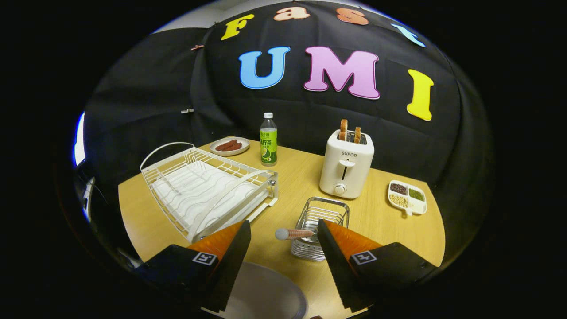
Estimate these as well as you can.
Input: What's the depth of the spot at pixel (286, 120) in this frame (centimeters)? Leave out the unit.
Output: 68.8
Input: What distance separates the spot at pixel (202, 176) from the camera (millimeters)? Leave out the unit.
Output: 423
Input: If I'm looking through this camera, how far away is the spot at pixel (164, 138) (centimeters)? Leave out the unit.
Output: 71.3
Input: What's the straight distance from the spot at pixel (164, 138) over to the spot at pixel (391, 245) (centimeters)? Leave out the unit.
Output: 115.2
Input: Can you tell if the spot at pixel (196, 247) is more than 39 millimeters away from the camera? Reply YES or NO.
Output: YES.
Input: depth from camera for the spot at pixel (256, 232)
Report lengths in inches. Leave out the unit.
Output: 10.4
